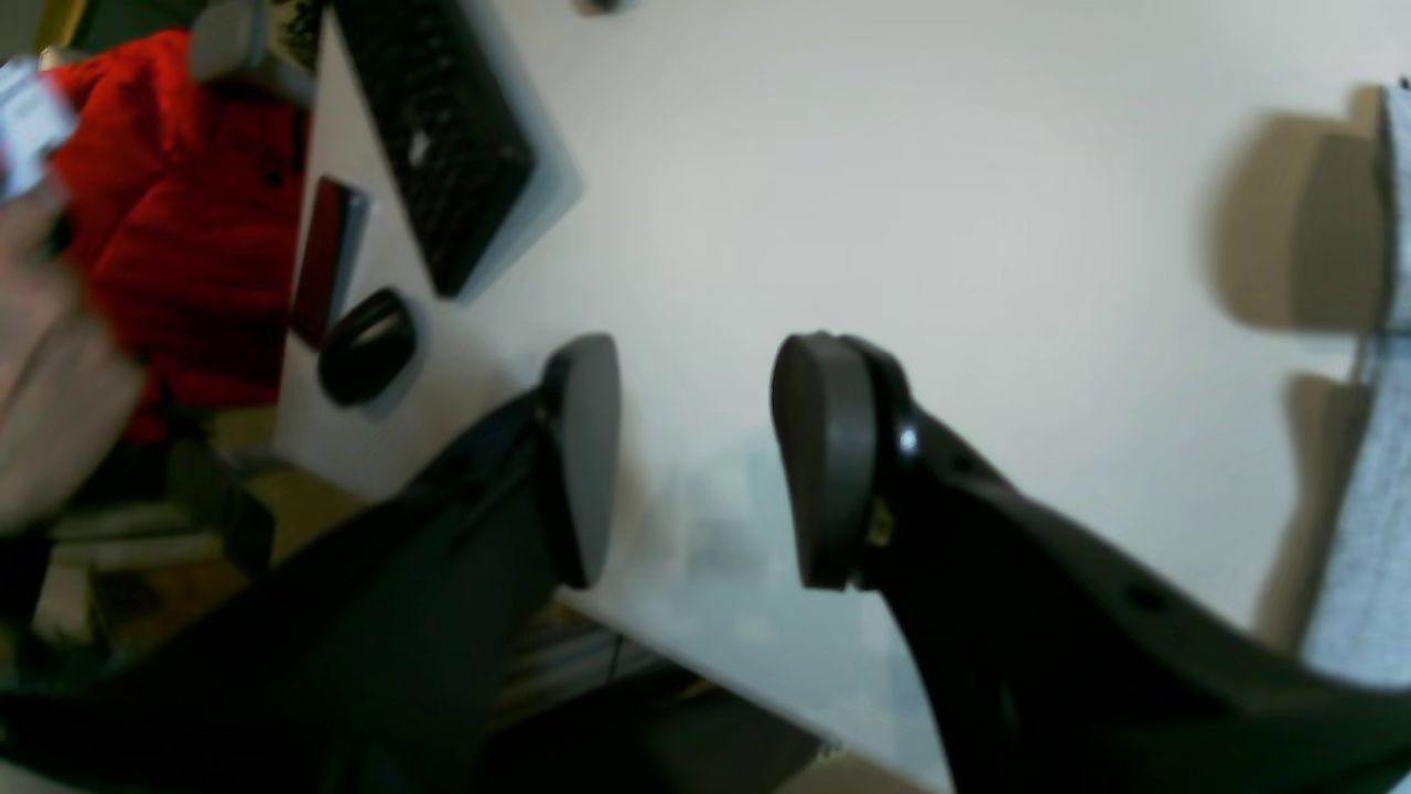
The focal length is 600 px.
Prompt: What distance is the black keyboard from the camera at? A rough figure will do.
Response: About 0.38 m.

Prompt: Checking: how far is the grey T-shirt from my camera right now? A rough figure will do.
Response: About 0.16 m.

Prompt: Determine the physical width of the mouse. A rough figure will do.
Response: About 0.06 m.

